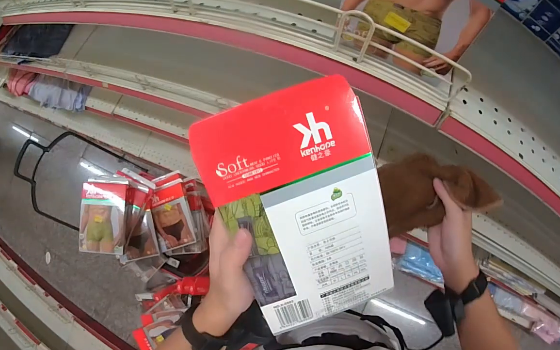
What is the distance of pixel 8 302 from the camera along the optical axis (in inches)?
39.02

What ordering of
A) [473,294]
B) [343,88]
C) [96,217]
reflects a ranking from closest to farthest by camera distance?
[343,88] → [473,294] → [96,217]

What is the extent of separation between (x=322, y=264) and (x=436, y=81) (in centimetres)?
23.8

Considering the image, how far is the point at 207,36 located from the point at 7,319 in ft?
4.783

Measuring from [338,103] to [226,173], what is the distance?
0.097 metres

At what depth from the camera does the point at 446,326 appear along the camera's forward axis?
0.319 m

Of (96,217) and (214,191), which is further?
(96,217)

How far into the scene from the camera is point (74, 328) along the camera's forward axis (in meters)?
1.067

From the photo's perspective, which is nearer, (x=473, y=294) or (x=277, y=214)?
(x=277, y=214)

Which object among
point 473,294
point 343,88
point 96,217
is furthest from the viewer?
point 96,217

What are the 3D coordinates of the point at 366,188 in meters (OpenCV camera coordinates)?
(0.070, 0.009, 0.238)

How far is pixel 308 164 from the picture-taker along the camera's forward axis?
224mm

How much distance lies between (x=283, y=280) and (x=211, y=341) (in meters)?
0.113

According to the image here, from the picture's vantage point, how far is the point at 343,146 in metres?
0.225

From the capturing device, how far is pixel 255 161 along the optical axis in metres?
0.219

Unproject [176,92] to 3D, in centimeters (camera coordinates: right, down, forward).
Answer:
(-23.8, -20.0, 65.7)

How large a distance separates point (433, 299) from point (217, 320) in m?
0.273

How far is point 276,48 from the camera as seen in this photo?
1.100 feet

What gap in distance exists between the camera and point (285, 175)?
8.85 inches

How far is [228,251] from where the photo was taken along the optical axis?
224mm

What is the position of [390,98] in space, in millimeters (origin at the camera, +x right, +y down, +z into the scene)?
(130, -93, 330)

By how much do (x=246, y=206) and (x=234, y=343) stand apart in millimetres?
197

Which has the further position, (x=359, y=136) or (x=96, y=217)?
(x=96, y=217)
